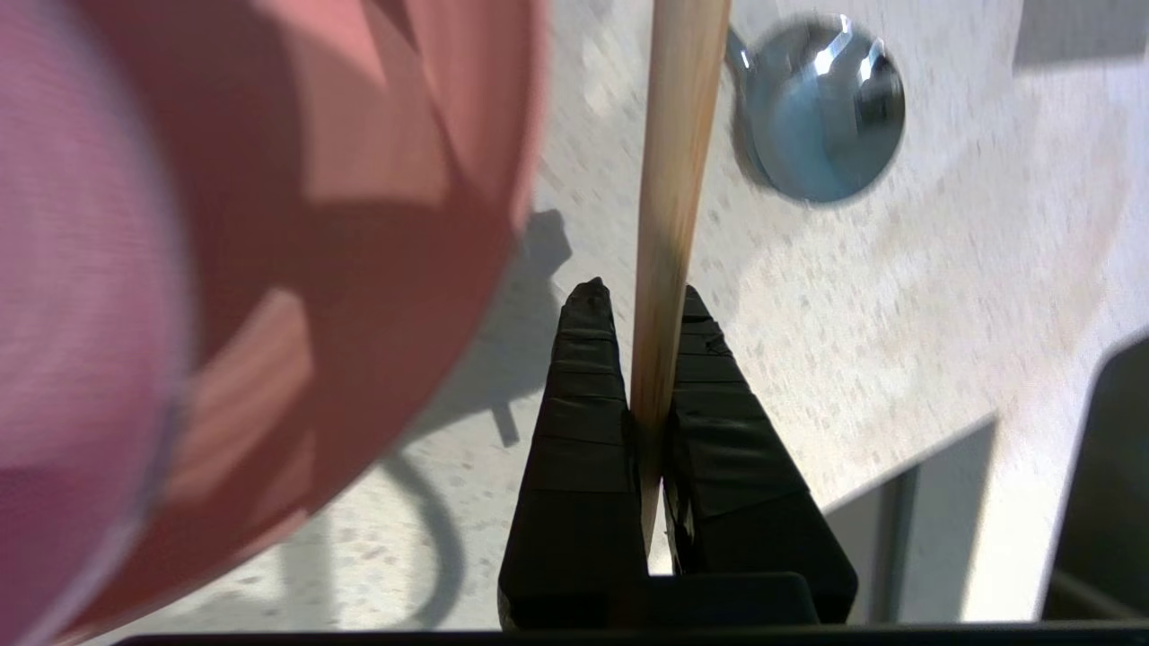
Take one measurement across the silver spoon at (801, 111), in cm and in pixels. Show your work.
Real size ≈ 5.1 cm
Edges: (742, 122), (902, 94)
Size in the image = √((902 − 742)² + (122 − 94)²) = 162 px
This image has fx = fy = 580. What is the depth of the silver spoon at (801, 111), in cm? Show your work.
Distance = focal length × real size / size in the image = 580 × 5.1 / 162 = 18.3 cm
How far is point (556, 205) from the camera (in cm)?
15.6
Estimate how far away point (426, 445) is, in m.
0.161
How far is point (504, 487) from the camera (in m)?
0.174
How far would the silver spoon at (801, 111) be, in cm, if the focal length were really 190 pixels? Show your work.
Distance = focal length × real size / size in the image = 190 × 5.1 / 162 = 6.0 cm
